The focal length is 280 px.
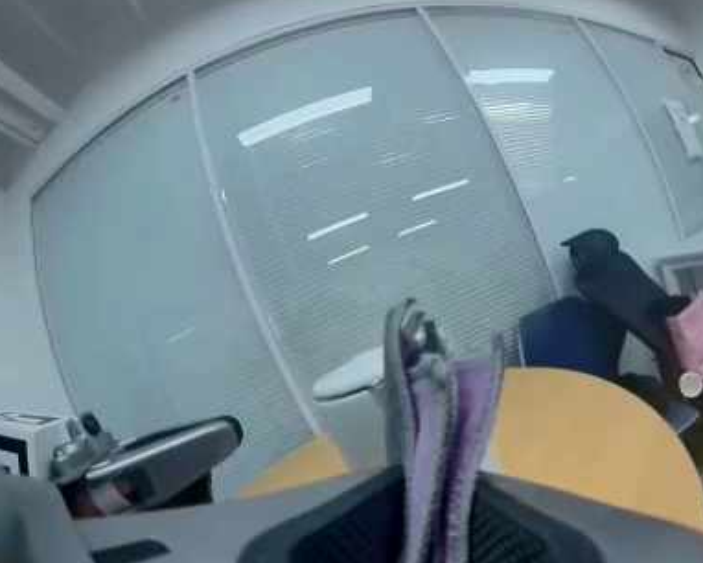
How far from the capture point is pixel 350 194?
1.032 m

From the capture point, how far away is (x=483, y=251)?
0.974 m

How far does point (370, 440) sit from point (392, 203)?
939 millimetres

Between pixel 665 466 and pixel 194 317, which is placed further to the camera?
pixel 194 317

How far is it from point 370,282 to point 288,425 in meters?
0.591

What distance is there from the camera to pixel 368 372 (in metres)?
0.200

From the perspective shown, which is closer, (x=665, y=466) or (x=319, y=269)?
(x=665, y=466)

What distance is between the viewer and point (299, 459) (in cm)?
78.4

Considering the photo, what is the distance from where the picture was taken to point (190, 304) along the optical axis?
1012 millimetres

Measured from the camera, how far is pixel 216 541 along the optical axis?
0.052 metres

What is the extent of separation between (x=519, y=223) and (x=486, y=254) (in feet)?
0.679

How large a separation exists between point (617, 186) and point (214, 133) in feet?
6.016

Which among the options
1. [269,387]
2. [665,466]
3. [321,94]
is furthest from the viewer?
[321,94]

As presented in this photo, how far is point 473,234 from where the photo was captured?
0.984 m

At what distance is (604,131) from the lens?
1015mm

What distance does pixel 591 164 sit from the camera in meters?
0.992

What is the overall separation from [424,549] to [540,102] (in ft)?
5.293

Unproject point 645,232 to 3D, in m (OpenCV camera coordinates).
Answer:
(1.445, -0.331, 0.928)

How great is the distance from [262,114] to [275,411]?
3.690ft

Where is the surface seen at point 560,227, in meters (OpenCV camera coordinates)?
(0.852, -0.265, 0.960)

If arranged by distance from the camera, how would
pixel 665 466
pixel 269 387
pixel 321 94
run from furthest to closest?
pixel 321 94 > pixel 269 387 > pixel 665 466

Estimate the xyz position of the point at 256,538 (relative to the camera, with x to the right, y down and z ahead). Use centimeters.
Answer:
(-2.9, 6.3, 5.5)
